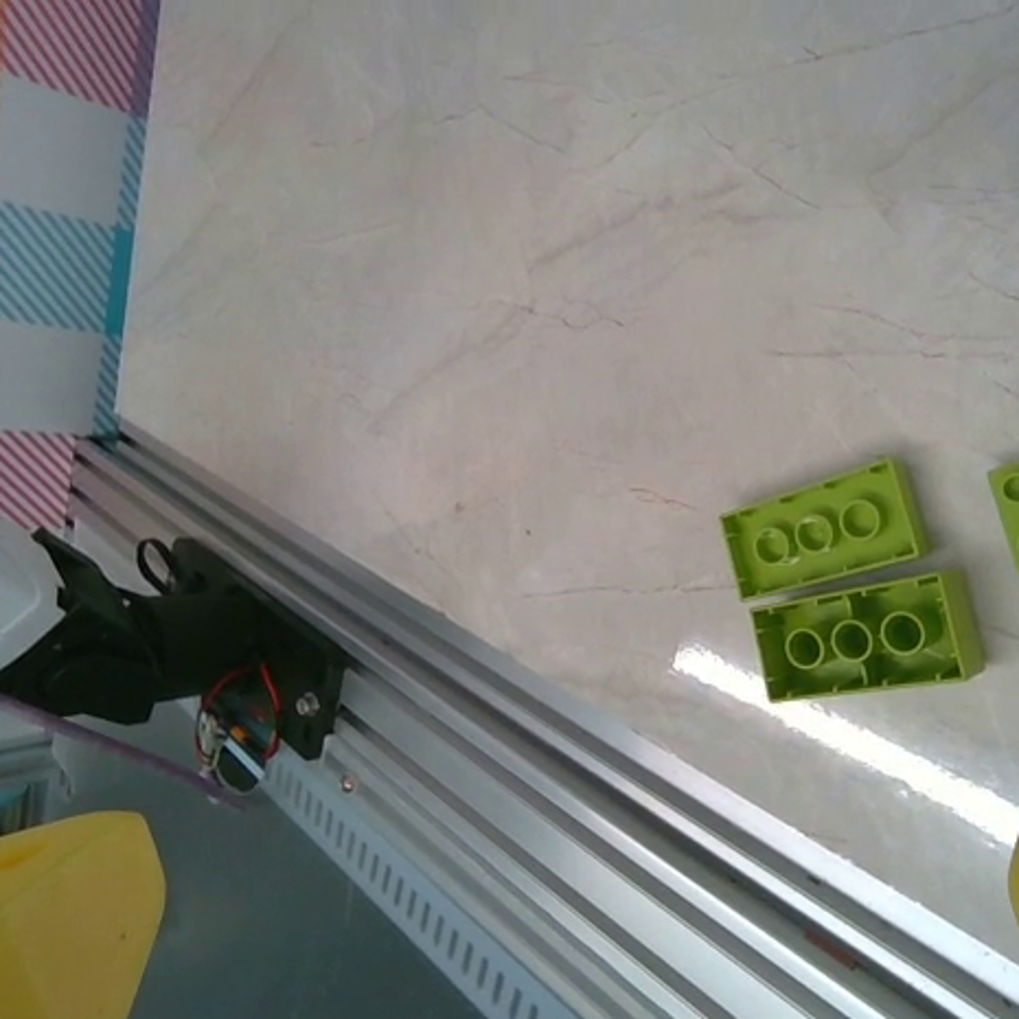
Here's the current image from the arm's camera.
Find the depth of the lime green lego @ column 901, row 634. ~26 cm.
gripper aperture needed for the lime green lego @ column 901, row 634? ~3 cm.
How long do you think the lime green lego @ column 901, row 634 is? ~7 cm.
